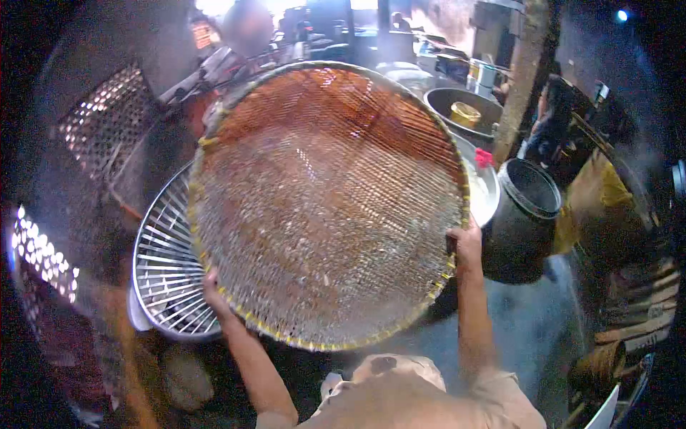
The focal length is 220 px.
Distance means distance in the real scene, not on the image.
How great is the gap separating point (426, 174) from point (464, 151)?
32.61 inches

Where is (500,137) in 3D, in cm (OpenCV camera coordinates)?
(87.8, -46.8, 101.6)

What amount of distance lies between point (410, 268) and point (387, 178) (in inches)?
7.88

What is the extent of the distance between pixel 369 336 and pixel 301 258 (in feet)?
0.68

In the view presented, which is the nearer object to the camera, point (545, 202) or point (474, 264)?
point (474, 264)

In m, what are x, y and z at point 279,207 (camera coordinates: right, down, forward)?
(-0.148, -0.019, 0.442)

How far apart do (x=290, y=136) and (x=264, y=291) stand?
0.33 m

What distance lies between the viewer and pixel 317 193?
0.47 m

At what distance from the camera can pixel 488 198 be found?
954 mm

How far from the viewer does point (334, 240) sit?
465mm

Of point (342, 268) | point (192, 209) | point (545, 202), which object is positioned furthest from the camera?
point (545, 202)

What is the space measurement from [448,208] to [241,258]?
1.426 feet

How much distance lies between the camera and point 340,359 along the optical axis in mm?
659

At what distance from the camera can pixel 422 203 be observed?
45.7 centimetres

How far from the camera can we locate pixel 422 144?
0.45 metres

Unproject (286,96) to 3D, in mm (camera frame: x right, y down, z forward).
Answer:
(-137, -254, 403)

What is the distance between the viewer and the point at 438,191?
1.474ft

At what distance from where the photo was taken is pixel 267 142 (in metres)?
0.42

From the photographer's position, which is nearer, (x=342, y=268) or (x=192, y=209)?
(x=192, y=209)

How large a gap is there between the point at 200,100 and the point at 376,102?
182.2 cm

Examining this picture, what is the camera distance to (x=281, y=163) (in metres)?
0.44

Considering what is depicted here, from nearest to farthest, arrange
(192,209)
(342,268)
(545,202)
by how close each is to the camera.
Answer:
(192,209)
(342,268)
(545,202)
